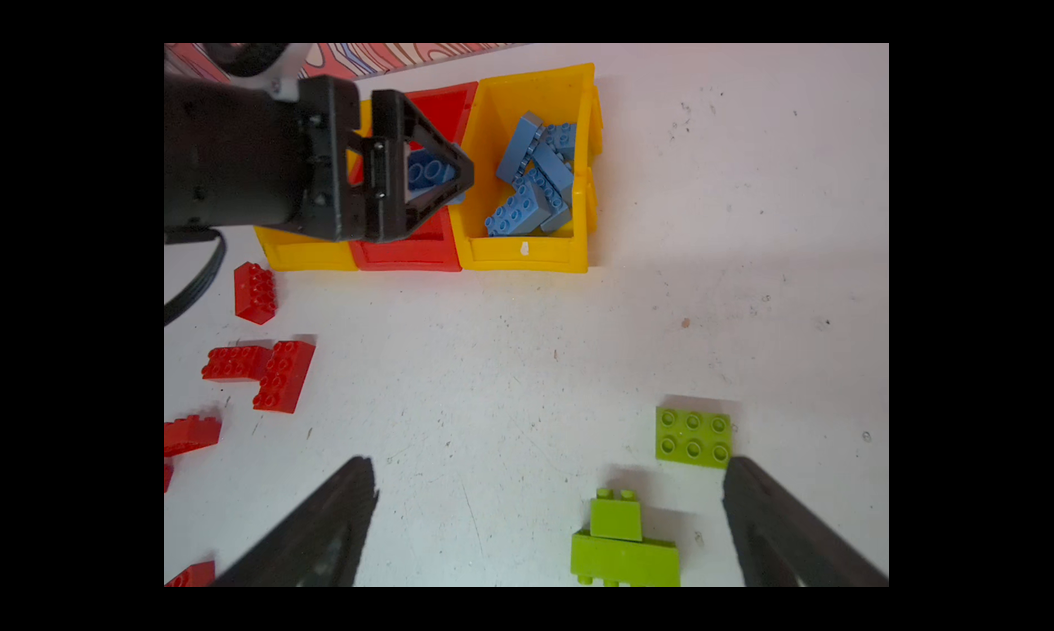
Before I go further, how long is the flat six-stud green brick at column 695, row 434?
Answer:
4.8 cm.
